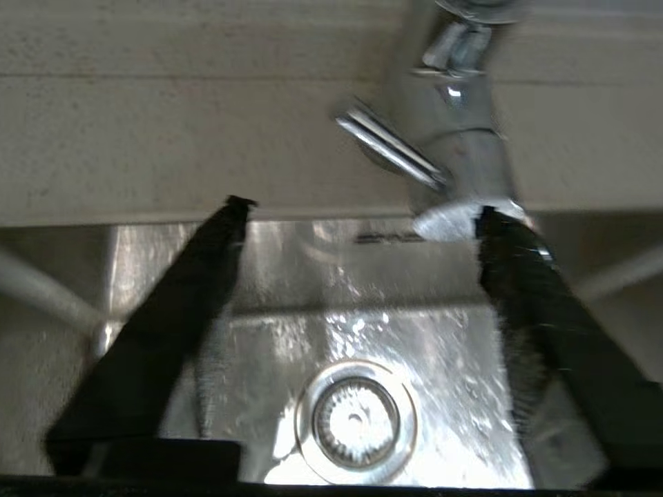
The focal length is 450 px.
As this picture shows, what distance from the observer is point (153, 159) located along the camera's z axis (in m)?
0.24

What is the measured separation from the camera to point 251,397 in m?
0.40

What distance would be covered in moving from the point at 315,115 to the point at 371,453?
0.30 meters

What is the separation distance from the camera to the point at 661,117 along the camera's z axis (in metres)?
0.29

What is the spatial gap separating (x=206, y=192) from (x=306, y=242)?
0.07 m

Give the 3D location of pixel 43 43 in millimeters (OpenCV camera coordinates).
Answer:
(-149, -106, 226)

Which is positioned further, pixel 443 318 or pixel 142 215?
pixel 443 318

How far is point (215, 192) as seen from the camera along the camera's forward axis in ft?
0.79

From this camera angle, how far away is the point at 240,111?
10.16 inches

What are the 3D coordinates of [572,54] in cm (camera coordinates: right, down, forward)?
(14.4, -11.6, 27.4)

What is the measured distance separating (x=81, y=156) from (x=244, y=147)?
86mm

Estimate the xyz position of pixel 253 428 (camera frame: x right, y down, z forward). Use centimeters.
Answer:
(-7.0, 15.9, 39.2)

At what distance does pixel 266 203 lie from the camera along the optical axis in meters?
0.25

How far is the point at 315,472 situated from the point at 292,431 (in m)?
0.04

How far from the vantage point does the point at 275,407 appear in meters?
0.40

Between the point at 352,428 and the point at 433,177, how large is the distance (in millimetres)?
307

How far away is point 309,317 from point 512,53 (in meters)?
0.27

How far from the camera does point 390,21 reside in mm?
246

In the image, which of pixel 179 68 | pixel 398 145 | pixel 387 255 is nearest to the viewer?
pixel 398 145

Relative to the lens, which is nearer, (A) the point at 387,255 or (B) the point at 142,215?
(B) the point at 142,215

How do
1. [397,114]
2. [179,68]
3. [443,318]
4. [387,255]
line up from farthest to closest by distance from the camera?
[443,318] > [387,255] > [179,68] > [397,114]

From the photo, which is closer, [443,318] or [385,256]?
[385,256]

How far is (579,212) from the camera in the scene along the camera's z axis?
0.917 ft
